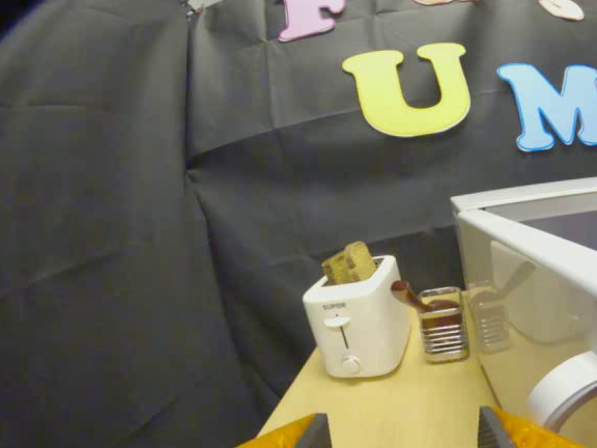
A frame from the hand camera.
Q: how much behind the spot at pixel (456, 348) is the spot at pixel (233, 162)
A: 47.1 cm.
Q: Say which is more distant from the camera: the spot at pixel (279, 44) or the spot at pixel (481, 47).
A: The spot at pixel (279, 44).
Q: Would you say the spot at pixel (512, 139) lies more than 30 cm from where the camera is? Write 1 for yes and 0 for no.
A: 1
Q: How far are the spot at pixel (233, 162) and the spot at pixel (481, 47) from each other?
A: 82.2 cm.
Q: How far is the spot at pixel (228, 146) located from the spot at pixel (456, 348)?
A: 82.2 cm.
